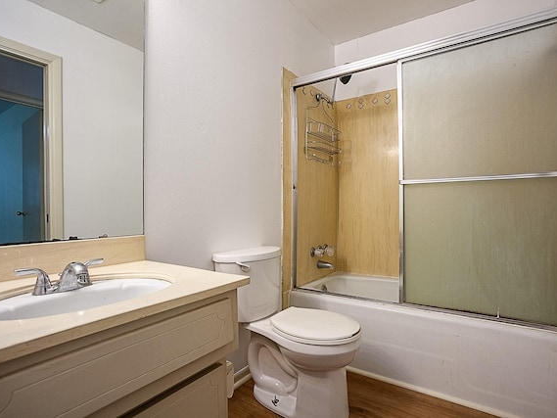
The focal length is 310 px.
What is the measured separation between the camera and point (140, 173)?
1312 mm

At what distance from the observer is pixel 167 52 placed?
1.40m

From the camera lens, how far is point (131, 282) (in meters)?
1.02

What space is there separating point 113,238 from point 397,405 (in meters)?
1.55

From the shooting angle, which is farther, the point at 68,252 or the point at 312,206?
the point at 312,206

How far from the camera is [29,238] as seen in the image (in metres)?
1.01

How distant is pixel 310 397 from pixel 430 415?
1.94 feet

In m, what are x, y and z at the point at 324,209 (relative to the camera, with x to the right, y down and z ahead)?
(0.39, 0.00, 2.56)

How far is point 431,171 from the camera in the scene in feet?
5.47

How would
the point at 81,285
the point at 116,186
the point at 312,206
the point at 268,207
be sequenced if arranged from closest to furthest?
the point at 81,285
the point at 116,186
the point at 268,207
the point at 312,206

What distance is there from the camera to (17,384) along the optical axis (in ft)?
1.76

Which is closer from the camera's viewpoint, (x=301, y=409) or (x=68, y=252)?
(x=68, y=252)

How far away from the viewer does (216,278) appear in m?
0.97

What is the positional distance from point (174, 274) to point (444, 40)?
175 centimetres

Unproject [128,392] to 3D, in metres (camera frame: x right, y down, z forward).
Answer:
(-0.33, 0.40, 0.68)

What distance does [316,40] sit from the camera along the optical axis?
2524 millimetres

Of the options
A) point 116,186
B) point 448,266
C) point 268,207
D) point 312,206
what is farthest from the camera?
point 312,206

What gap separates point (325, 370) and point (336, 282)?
3.89 ft

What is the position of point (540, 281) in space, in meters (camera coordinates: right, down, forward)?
(1.23, 0.34, 1.40)

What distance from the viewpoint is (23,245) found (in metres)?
0.99

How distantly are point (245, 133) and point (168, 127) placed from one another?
512 mm

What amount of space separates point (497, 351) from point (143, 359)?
5.12 feet

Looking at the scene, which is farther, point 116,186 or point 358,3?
point 358,3
